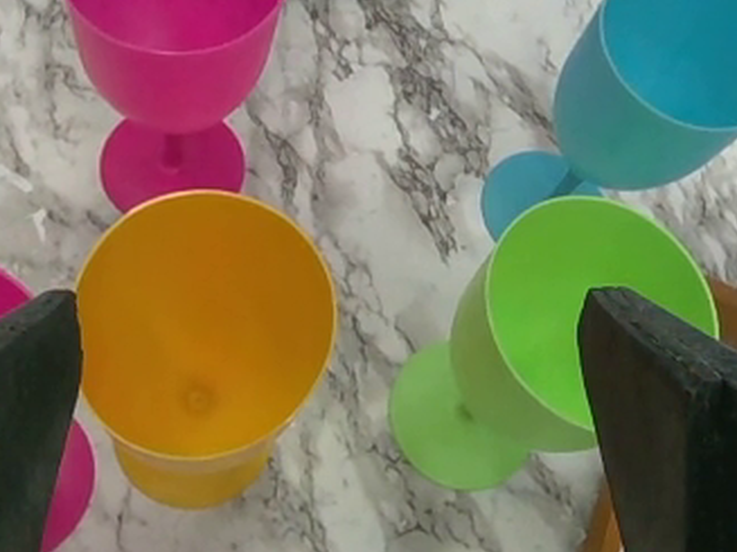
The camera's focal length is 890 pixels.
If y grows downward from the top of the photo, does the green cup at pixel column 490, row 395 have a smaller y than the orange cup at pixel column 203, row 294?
No.
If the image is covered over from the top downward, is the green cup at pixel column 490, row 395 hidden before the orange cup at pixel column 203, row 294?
No.
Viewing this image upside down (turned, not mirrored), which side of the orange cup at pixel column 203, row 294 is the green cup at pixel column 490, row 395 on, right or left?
Left.
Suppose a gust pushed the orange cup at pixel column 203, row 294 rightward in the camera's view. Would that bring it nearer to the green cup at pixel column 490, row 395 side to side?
Yes.
